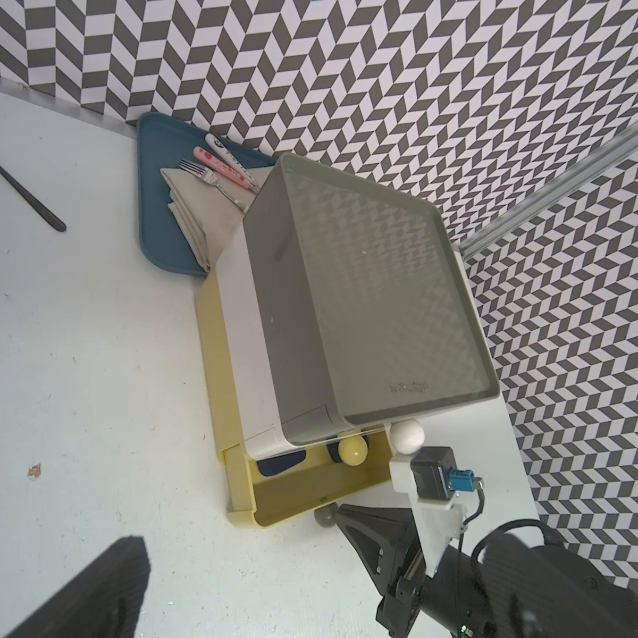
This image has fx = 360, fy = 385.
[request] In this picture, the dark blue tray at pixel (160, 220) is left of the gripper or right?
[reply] left
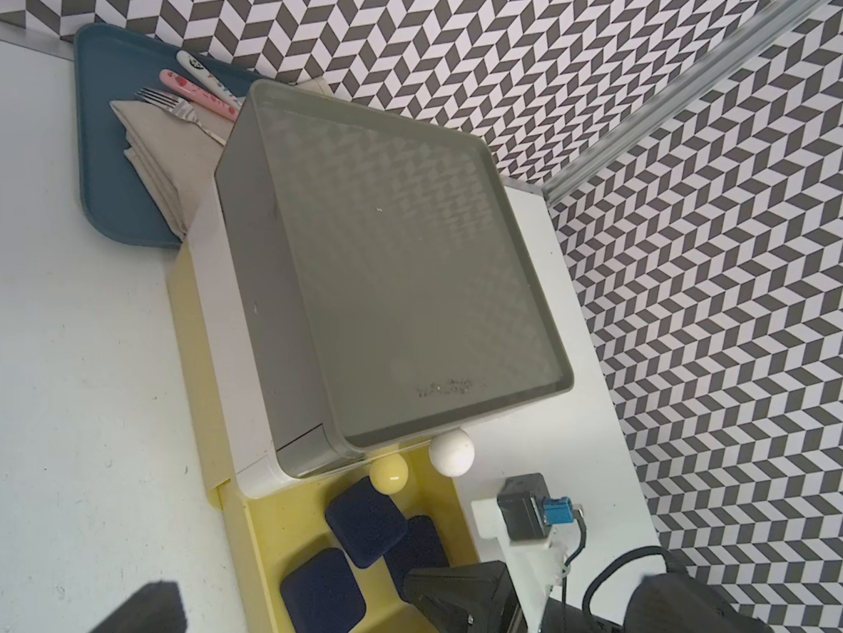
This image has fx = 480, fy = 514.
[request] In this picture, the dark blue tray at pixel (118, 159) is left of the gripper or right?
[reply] left
